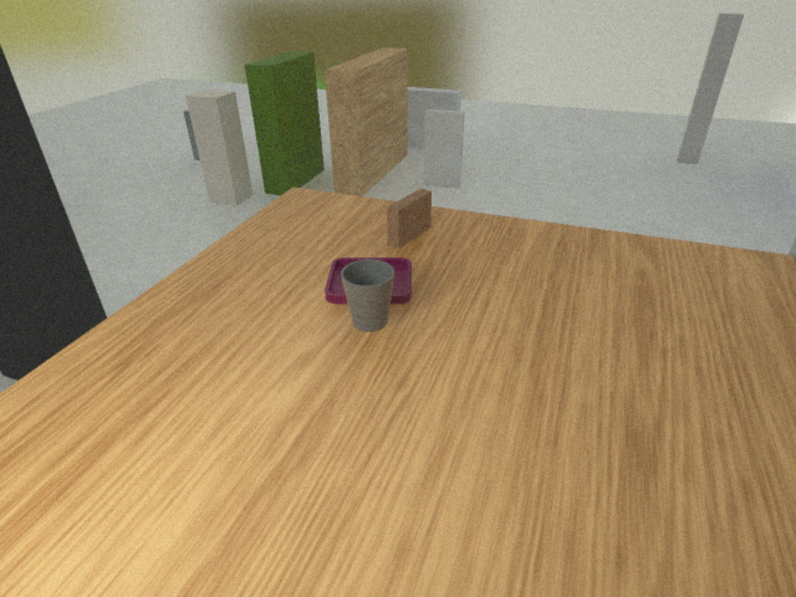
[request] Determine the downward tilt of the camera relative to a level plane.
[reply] About 33 deg
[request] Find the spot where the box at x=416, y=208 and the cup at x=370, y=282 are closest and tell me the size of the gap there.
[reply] About 0.189 m
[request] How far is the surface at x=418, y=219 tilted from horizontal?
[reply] About 90 deg
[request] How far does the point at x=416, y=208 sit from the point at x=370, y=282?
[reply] About 0.248 m
